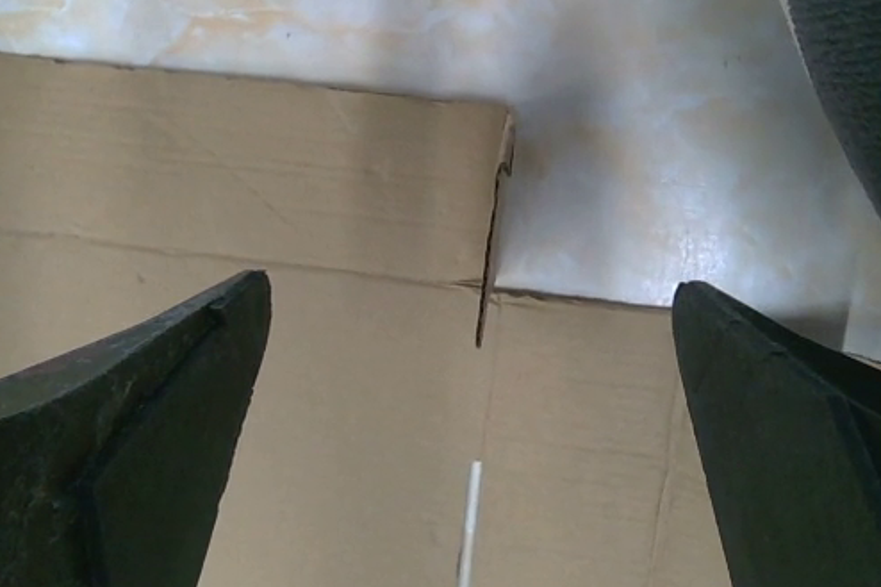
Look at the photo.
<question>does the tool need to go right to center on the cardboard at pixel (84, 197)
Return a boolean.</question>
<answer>false</answer>
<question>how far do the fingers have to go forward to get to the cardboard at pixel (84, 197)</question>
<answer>7.1 centimetres along the approach axis.</answer>
